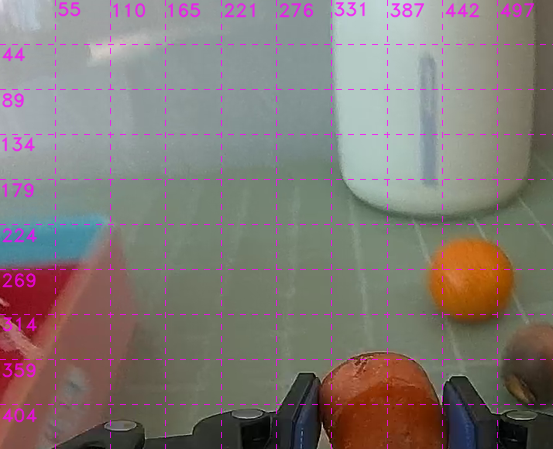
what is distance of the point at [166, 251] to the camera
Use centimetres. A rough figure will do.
35 cm
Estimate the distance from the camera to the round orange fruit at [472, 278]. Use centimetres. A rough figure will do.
24 cm
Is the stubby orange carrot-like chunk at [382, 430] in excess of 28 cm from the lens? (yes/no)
no
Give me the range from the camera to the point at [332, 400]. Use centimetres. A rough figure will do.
13 cm
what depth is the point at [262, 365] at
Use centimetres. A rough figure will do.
25 cm
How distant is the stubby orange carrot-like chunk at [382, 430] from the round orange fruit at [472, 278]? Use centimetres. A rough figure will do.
13 cm
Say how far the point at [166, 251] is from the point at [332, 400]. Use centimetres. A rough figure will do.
24 cm
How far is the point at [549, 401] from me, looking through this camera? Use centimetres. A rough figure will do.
19 cm
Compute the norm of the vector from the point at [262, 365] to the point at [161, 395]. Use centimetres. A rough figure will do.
5 cm
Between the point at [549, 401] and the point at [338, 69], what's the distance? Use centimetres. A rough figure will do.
23 cm
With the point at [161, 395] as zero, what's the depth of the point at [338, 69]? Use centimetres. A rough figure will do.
11 cm
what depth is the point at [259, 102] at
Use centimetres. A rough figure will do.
45 cm
